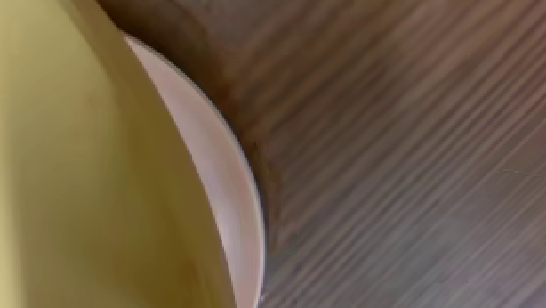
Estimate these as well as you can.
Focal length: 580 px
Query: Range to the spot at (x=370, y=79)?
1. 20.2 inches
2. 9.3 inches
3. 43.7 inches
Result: 2.
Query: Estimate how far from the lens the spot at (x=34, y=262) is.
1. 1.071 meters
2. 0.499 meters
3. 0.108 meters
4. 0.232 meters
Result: 3.
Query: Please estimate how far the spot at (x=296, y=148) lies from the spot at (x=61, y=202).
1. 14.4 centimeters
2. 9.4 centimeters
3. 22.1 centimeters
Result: 1.
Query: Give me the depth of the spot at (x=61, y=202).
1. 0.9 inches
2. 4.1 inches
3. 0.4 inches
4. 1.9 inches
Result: 2.
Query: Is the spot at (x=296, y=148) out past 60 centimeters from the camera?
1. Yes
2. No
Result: 2.
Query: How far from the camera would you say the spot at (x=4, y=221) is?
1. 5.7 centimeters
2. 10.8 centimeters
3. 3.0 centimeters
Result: 2.
